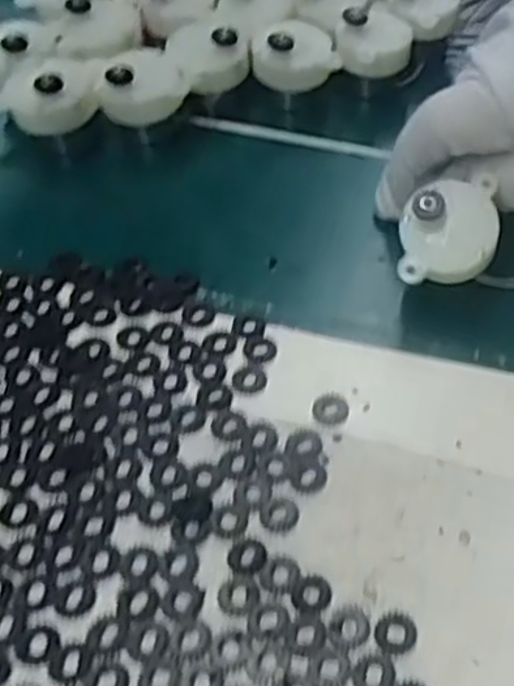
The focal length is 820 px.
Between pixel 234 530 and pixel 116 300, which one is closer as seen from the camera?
pixel 234 530

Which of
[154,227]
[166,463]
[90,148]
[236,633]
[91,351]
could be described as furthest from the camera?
[90,148]

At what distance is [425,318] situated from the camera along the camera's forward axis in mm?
272

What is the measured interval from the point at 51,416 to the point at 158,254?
0.070m

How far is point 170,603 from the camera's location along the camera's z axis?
0.724ft

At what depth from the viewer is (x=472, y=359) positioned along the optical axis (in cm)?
26.1

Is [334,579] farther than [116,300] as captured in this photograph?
No

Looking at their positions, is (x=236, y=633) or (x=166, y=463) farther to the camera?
(x=166, y=463)

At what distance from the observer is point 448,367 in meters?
0.258

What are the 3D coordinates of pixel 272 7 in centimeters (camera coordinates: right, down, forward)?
(0.8, -14.3, 34.9)

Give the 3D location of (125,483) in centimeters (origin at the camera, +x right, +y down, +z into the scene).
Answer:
(-3.5, 4.0, 24.5)

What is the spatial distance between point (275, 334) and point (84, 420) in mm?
64

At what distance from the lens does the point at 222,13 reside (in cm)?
34.9

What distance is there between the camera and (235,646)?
0.694ft

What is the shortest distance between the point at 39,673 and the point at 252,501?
0.065 metres

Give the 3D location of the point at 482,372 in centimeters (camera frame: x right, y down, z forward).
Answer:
(7.3, 1.0, 25.5)

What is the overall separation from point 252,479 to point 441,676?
2.97 inches

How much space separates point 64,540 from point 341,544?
7.4 centimetres

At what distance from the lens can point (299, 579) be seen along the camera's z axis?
21.9 cm

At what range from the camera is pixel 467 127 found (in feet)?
0.836

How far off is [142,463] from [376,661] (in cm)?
8.8

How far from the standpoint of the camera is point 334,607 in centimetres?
21.3

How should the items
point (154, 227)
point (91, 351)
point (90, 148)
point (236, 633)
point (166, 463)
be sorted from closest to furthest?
point (236, 633)
point (166, 463)
point (91, 351)
point (154, 227)
point (90, 148)
